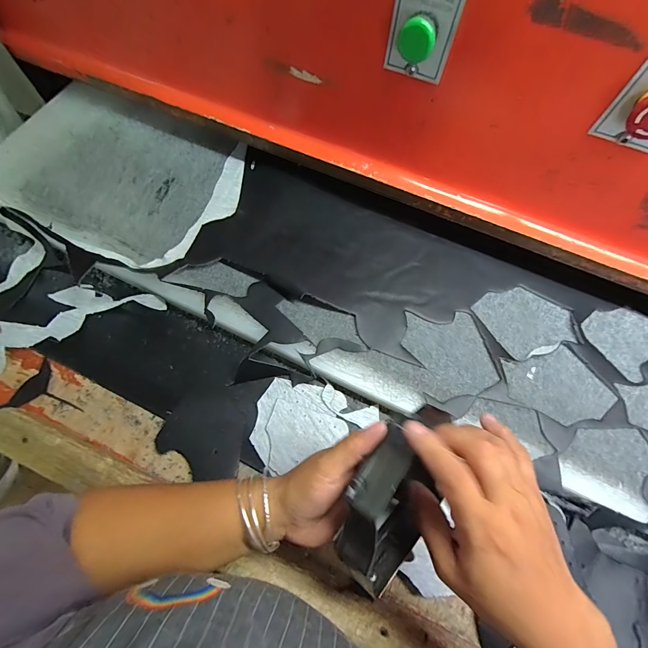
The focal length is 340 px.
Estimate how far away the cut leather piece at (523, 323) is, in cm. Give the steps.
Edges: (495, 292), (548, 353)
Actual span ≈ 11.2 cm
Span in the image = √((548 − 495)² + (353 − 292)²) = 81 px
Distance = focal length × actual span ÷ span in the image = 340 × 11.2 ÷ 81 = 47.0 cm
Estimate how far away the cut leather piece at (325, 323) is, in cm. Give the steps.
Edges: (278, 307), (355, 327)
Actual span ≈ 10.8 cm
Span in the image = √((355 − 278)² + (327 − 307)²) = 80 px
Distance = focal length × actual span ÷ span in the image = 340 × 10.8 ÷ 80 = 45.9 cm
